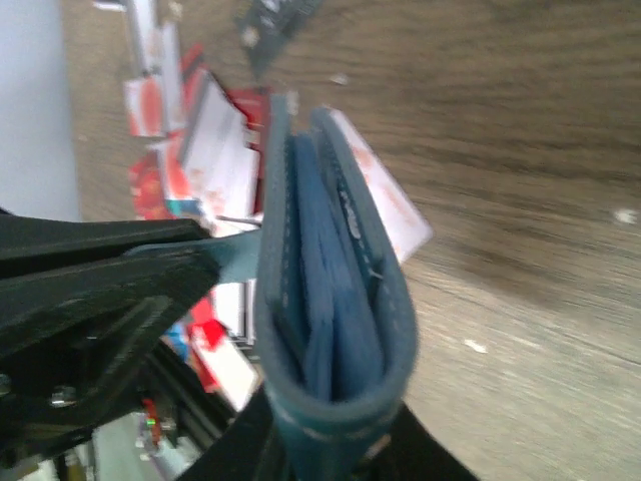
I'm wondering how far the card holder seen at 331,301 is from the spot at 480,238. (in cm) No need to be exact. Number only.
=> 13
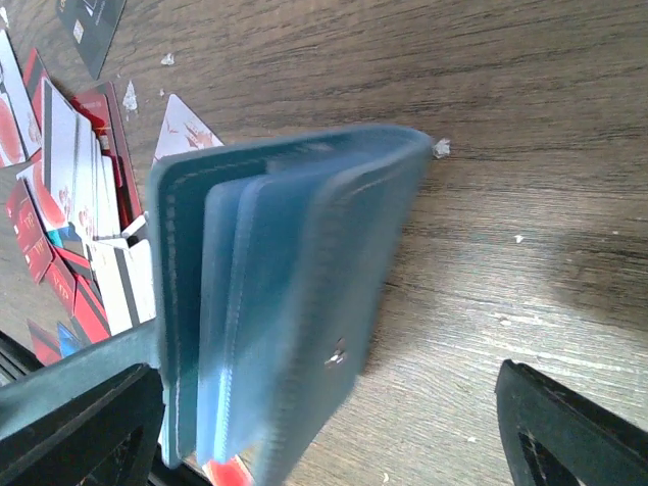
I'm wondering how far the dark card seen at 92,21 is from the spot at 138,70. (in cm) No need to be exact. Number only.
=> 5
